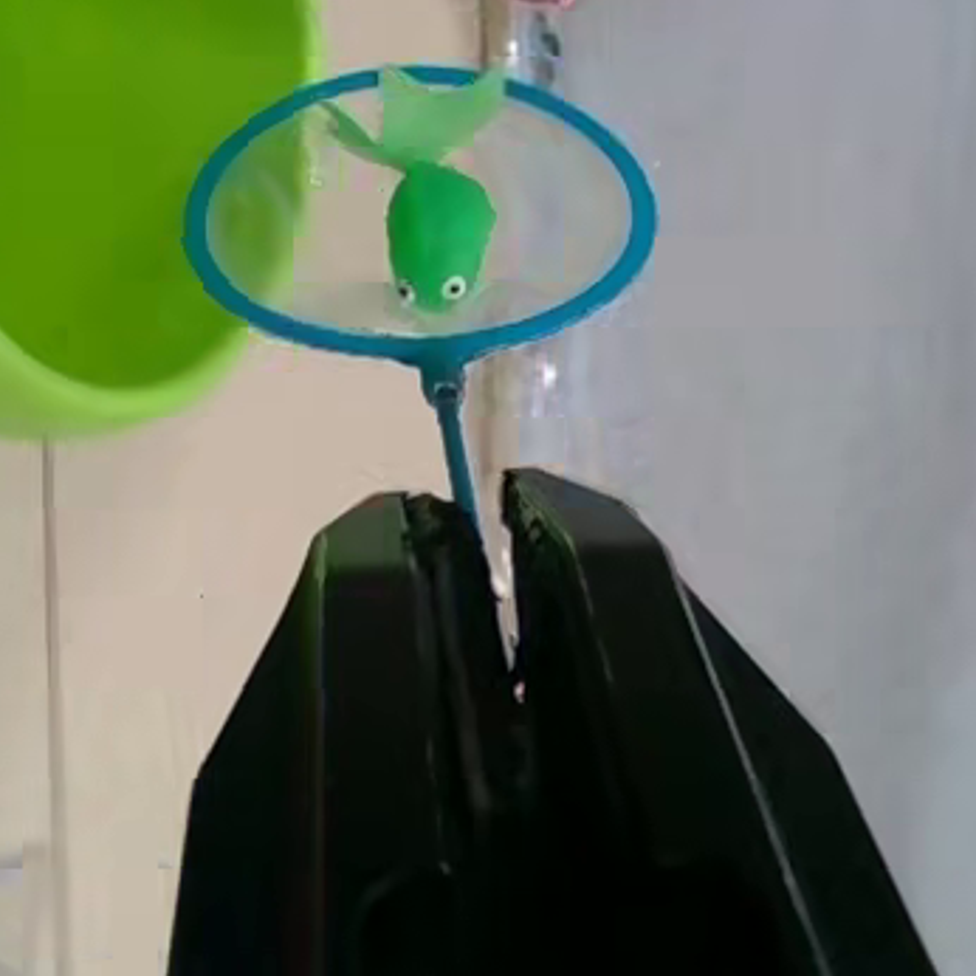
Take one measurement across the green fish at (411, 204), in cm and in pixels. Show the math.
Real span ≈ 3.7 cm
Opposite edges: (408, 302), (415, 79)
Span in the image = √((415 − 408)² + (302 − 79)²) = 223 px
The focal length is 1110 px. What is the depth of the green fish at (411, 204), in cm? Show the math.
Depth = focal length × real span ÷ span in the image = 1110 × 3.7 ÷ 223 = 18.4 cm
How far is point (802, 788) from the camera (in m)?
0.061
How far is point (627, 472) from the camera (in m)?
0.662
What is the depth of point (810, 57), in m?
0.581
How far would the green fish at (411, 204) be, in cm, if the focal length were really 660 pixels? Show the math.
Depth = focal length × real span ÷ span in the image = 660 × 3.7 ÷ 223 = 11.0 cm
